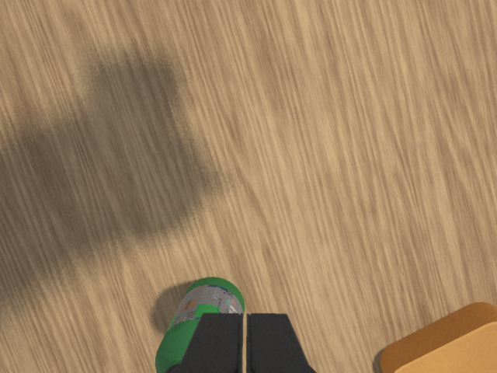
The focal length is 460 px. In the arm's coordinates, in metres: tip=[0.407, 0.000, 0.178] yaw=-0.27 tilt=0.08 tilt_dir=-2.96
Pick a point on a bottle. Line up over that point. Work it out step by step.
Bottle: at (189, 314)
Where the gripper would land: (269, 173)
Offset right in the picture: about -0.047 m
Offset up in the picture: about -0.081 m
Picture right, in the arm's axes = (cos(yaw), sin(yaw)) = (cos(-0.27), sin(-0.27)) = (0.964, -0.267)
Picture up, in the arm's axes = (-sin(yaw), cos(yaw)) = (0.267, 0.964)
Move = offset right * picture right + offset up * picture up = -0.047 * (0.964, -0.267) + (-0.081) * (0.267, 0.964) = (-0.067, -0.066) m
Goal = tip + move = (0.407, 0.000) + (-0.067, -0.066) = (0.340, -0.066) m
Length of the move = sqrt((-0.067)^2 + (-0.066)^2) = 0.094 m
Already lined up (within 0.02 m)? 0.094 >= 0.02, so no
